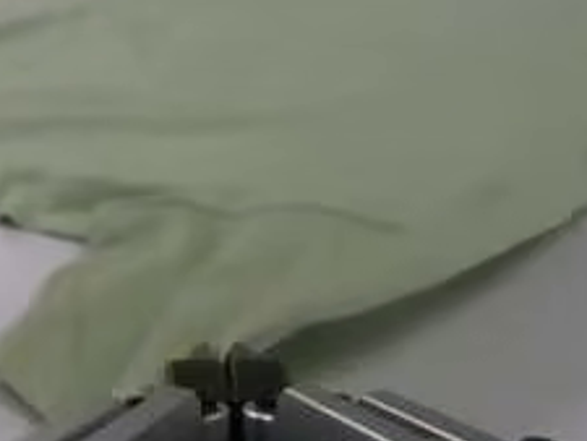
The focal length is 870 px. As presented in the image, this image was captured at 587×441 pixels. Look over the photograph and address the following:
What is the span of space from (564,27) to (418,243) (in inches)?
8.34

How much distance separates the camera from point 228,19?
0.568 m

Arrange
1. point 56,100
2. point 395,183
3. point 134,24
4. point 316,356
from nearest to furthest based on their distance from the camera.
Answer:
point 316,356, point 395,183, point 56,100, point 134,24

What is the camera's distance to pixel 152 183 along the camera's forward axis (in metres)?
0.397

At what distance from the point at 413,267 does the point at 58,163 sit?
19.6cm

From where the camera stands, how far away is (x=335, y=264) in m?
0.325

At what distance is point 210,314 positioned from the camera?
0.306m

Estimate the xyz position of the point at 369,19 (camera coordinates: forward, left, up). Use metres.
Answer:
(0.535, -0.045, 0.124)

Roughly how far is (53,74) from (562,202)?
321 millimetres

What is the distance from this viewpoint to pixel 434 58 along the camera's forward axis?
478mm

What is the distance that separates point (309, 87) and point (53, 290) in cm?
20.3

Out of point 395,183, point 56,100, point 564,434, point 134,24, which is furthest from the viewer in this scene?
point 134,24

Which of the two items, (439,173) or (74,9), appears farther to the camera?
(74,9)

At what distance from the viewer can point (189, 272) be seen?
0.331 metres

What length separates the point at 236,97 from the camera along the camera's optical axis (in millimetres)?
470

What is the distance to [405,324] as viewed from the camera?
307mm

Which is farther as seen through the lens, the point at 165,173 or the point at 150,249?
the point at 165,173

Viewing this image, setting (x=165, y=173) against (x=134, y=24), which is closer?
(x=165, y=173)

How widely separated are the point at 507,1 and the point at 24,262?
327 millimetres

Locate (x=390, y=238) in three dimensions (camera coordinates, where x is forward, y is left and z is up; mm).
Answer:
(339, -36, -7)

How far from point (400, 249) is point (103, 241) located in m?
0.122

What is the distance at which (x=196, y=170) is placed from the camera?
15.97 inches

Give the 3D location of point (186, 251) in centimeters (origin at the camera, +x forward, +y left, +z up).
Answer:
(33.9, 4.3, -1.2)
